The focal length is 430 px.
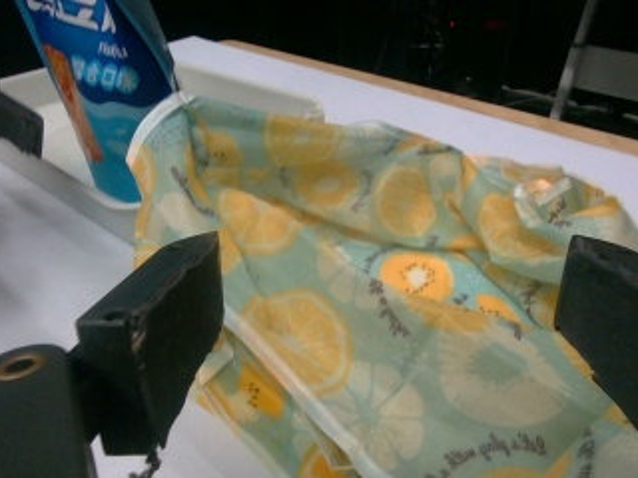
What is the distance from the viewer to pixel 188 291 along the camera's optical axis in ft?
0.26

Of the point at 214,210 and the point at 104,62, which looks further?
the point at 104,62

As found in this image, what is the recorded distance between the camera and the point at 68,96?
31.1 centimetres

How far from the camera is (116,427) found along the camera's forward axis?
6.8 centimetres

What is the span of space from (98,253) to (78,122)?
0.319 ft

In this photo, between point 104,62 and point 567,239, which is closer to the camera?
point 567,239

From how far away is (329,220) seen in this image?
290mm

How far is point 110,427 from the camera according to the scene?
6.8 cm

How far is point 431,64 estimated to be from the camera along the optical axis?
196.4 cm

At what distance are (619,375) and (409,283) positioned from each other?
192mm

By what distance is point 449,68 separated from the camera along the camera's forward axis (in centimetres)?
202.5

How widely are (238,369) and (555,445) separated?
0.14m

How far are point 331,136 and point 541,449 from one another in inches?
7.85

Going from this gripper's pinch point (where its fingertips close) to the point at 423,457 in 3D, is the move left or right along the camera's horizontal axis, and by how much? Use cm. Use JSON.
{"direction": "right", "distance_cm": 2.1}

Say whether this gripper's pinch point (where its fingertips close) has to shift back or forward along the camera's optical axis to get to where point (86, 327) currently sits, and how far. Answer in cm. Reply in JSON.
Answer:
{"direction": "back", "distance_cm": 4.9}

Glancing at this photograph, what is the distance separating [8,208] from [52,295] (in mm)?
123

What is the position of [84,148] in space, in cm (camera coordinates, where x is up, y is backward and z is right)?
(6.8, -33.5, -17.5)

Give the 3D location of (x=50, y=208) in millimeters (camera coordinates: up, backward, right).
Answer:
(24, -344, -205)

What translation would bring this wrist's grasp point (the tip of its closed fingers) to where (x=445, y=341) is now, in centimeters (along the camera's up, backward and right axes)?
(-3.2, -4.9, 3.2)

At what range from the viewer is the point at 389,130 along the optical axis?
0.964 ft

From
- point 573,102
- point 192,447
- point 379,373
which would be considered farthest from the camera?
point 573,102

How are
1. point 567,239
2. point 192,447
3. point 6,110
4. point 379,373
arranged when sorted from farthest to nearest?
point 6,110
point 567,239
point 192,447
point 379,373

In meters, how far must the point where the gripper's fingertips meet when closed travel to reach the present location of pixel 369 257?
0.17

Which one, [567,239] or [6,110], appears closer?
[567,239]

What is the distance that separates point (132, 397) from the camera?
0.07m

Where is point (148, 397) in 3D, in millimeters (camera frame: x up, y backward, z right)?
(-24, -67, -26)

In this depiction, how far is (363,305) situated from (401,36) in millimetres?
1671
